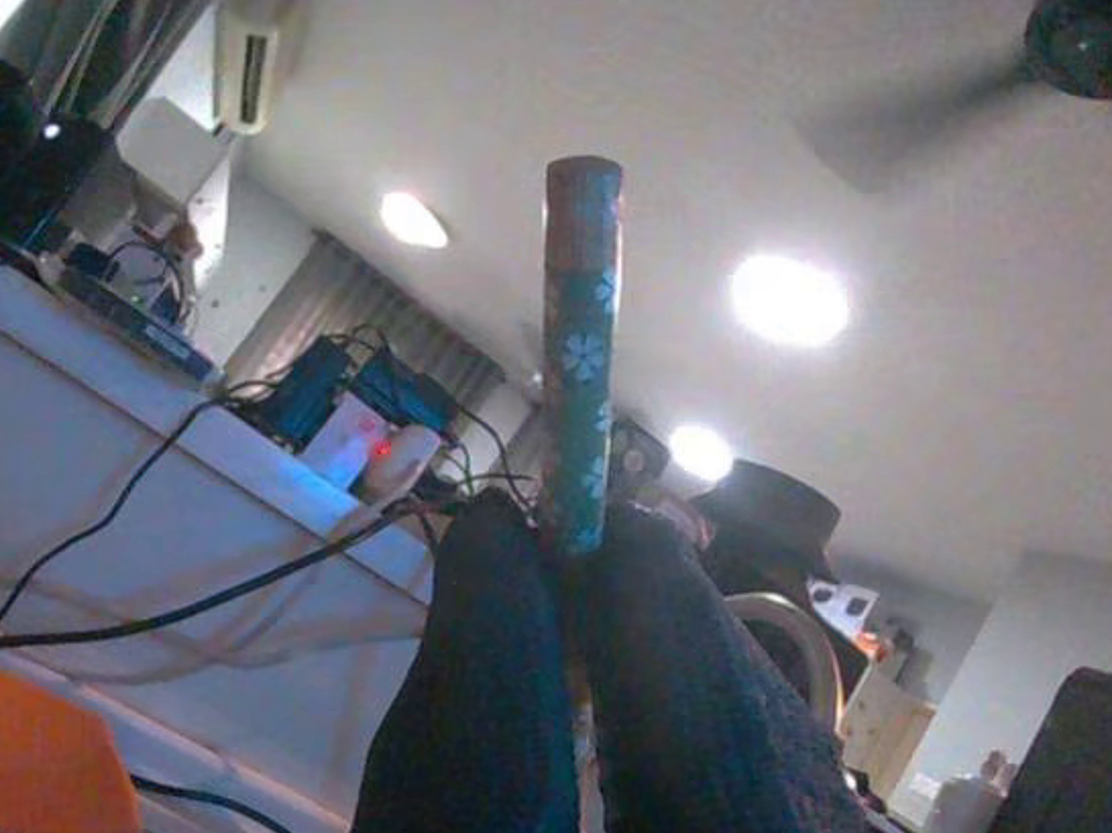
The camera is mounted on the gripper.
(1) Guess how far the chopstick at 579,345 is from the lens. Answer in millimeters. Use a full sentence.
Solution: The chopstick at 579,345 appears at a camera distance of 85 millimeters.
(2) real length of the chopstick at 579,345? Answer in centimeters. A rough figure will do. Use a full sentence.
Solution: From one end to the other, the chopstick at 579,345 is roughly 4 centimeters.
